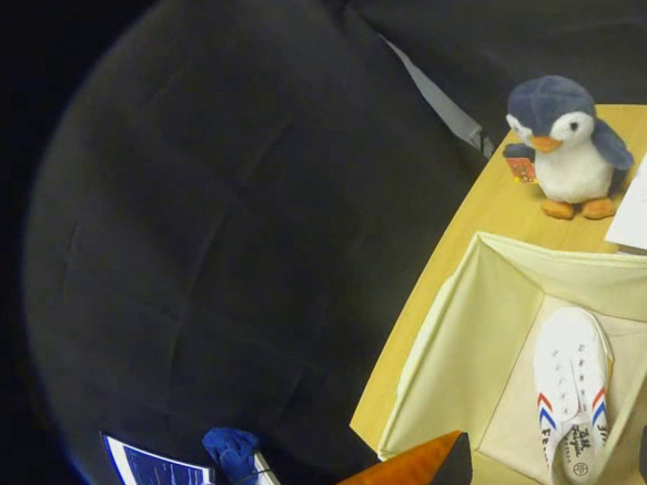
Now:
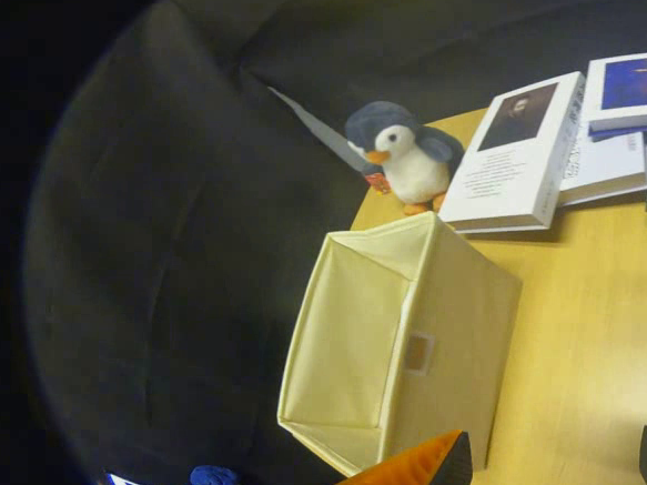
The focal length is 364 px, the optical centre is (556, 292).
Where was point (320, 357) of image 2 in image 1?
[443, 384]
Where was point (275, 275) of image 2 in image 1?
[353, 239]
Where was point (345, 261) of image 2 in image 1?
[488, 265]
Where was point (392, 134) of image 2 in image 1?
[574, 122]
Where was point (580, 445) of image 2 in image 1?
out of view
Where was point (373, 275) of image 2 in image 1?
[511, 284]
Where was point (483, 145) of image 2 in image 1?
out of view
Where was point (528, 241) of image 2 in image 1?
out of view
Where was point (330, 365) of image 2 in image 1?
[451, 392]
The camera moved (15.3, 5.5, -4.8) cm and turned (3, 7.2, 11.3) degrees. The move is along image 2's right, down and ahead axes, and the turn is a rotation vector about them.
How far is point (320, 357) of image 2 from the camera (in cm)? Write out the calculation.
Same point in image 1: (443, 384)
Lens distortion: too large to triangulate
Depth: about 36.3 cm
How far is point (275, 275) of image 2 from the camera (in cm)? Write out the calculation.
Same point in image 1: (353, 239)
Lens distortion: too large to triangulate
Depth: about 80.4 cm
